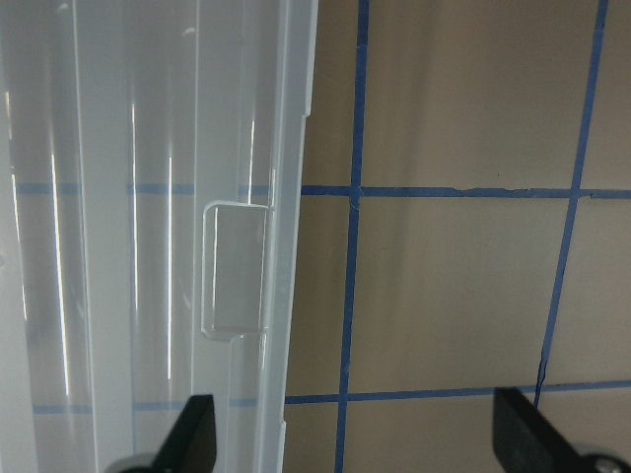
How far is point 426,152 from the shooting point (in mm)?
460

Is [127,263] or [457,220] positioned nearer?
[127,263]

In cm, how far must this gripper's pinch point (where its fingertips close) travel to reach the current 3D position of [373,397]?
39.5

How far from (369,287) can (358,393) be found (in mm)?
132

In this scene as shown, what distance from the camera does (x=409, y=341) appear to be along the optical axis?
0.515 meters

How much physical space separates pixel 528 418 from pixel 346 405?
431 millimetres

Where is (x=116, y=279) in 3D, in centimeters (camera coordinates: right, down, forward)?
(-20.5, 4.6, 45.6)

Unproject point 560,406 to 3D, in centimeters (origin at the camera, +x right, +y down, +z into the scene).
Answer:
(29.8, 21.6, 56.5)

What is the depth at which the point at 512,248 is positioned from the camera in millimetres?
499

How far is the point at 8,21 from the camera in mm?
385

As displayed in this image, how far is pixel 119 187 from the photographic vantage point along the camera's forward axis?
43.4 centimetres

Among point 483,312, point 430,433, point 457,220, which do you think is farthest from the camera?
point 430,433

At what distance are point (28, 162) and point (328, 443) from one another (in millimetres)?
438

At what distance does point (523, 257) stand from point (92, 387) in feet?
1.598

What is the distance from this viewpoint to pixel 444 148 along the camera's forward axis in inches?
18.14

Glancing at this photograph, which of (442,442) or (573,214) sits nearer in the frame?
(573,214)

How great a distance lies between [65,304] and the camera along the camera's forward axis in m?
0.457

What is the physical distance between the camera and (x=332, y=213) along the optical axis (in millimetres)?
465

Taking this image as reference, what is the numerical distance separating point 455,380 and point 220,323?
0.282 meters

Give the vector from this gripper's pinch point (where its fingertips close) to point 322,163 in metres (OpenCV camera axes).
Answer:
(-0.009, -0.130, 0.291)

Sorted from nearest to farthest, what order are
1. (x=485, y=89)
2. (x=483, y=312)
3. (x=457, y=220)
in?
1. (x=485, y=89)
2. (x=457, y=220)
3. (x=483, y=312)

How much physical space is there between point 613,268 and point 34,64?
0.629 m

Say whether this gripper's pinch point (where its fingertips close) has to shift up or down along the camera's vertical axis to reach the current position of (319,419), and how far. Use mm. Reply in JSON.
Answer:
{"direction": "down", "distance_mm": 156}

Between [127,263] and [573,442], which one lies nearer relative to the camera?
[127,263]

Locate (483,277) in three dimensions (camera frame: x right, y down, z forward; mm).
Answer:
(179, 49, 505)

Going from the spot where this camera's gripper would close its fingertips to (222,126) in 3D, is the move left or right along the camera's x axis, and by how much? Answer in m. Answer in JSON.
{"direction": "left", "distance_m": 0.104}

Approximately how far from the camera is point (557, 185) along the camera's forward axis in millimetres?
486
